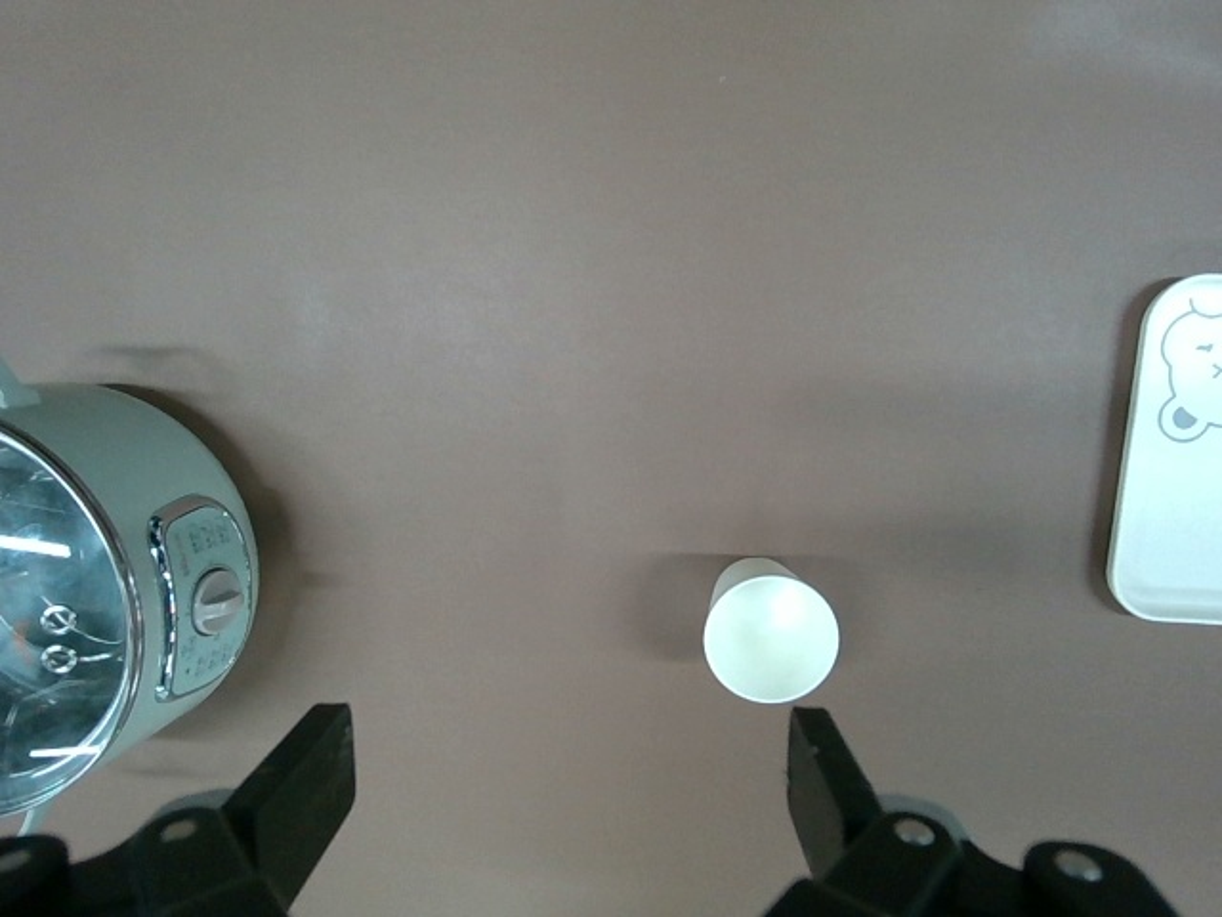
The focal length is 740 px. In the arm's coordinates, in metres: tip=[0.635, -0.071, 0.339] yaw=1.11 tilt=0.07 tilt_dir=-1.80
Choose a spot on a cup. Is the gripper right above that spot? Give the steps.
Cup: at (770, 631)
Going straight down, the gripper lands at: (639, 504)
Offset right in the picture ≈ 0.078 m
Offset up in the picture ≈ -0.061 m
Picture right, in the arm's axes = (cos(yaw), sin(yaw)) = (cos(1.11), sin(1.11)) = (0.445, 0.896)
Picture up, in the arm's axes = (-sin(yaw), cos(yaw)) = (-0.896, 0.445)
Move = offset right × picture right + offset up × picture up = 0.078 × (0.445, 0.896) + (-0.061) × (-0.896, 0.445) = (0.089, 0.043) m
Target = tip + move = (0.635, -0.071) + (0.089, 0.043) = (0.724, -0.028) m
Distance to move = √(0.089² + 0.043²) = 0.099 m
Lined up (within 0.02 m)? 0.099 ≥ 0.02, so no
